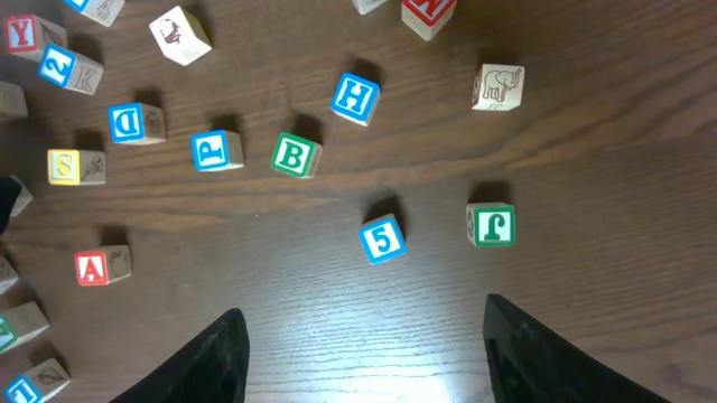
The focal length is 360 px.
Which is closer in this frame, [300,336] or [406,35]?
[406,35]

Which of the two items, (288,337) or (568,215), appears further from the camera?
(288,337)

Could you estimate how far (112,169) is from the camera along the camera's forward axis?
338mm

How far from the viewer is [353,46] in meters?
0.307

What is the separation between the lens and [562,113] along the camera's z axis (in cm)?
29.3

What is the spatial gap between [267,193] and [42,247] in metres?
0.236

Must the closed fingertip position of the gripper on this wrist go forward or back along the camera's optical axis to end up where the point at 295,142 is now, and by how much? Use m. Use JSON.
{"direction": "forward", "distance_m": 0.192}

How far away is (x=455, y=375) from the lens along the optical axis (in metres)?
0.316

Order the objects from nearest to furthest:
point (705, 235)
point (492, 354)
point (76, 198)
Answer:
point (492, 354), point (705, 235), point (76, 198)

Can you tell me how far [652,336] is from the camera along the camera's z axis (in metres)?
0.296

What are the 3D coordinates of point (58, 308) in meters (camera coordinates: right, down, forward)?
(-0.292, 0.107, 0.355)

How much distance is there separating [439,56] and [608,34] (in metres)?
0.133

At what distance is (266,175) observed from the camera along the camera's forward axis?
1.059 feet

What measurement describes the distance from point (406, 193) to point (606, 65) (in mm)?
188

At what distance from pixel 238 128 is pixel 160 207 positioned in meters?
0.105

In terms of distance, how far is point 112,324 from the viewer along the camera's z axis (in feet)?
1.149

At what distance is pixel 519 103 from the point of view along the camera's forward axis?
0.267m

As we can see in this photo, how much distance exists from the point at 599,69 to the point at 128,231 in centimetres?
43.4

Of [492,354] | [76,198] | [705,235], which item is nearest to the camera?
[492,354]

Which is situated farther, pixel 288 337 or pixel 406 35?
pixel 288 337

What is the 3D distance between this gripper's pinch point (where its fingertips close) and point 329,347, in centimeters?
25.3

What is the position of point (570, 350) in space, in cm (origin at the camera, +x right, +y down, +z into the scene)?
(3.9, 2.7, 6.6)

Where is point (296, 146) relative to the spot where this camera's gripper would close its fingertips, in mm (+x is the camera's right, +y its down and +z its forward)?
(-46, -77, 192)

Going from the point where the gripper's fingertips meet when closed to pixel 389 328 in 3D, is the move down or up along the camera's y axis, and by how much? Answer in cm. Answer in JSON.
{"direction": "down", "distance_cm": 7.9}

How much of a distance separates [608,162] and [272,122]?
281 mm

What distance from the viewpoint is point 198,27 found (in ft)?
1.016

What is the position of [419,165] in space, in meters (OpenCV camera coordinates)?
(0.054, -0.029, 0.308)
